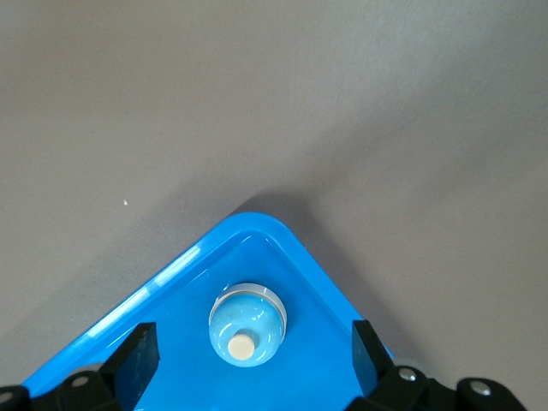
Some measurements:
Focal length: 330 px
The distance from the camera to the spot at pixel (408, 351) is 0.285 metres.
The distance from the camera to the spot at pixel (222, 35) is 0.246 metres.
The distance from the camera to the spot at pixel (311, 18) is 0.240 metres.
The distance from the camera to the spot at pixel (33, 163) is 0.275 metres.
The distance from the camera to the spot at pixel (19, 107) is 0.267 metres.
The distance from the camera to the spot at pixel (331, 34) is 0.241 metres.
